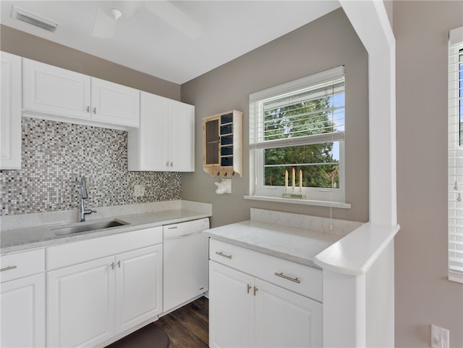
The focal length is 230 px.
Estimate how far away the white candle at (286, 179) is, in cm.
199.1
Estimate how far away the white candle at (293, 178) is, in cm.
195.5
